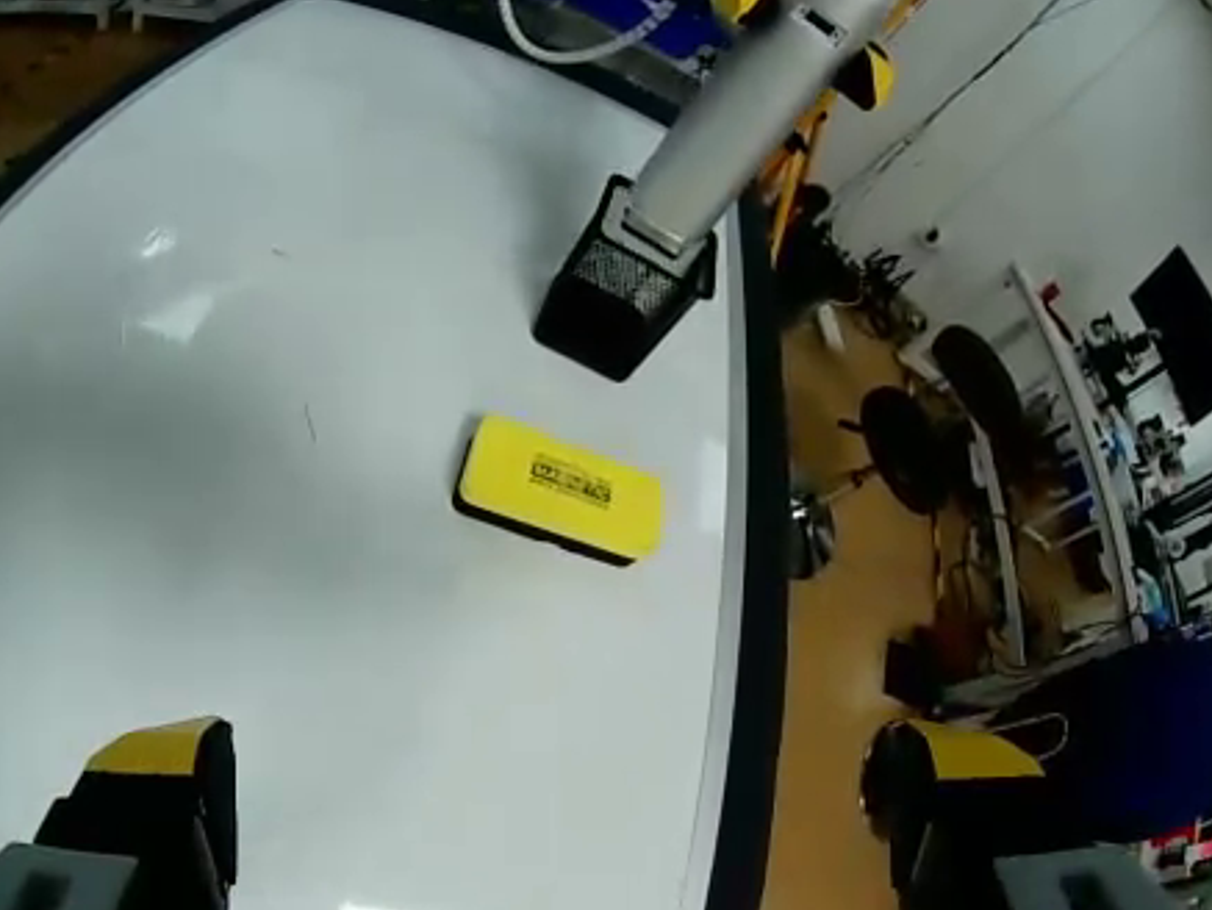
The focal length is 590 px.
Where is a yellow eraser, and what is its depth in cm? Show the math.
Position in the image: (528, 481)
Opposite edges: (467, 460), (658, 527)
Size in the image = sqrt((658 - 467)^2 + (527 - 460)^2) = 202 px
Actual size ≈ 10.8 cm
Depth = focal length * actual size / size in the image = 590 * 10.8 / 202 = 31.5 cm
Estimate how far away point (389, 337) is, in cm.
33.0
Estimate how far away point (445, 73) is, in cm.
48.6
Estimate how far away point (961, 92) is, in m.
1.618
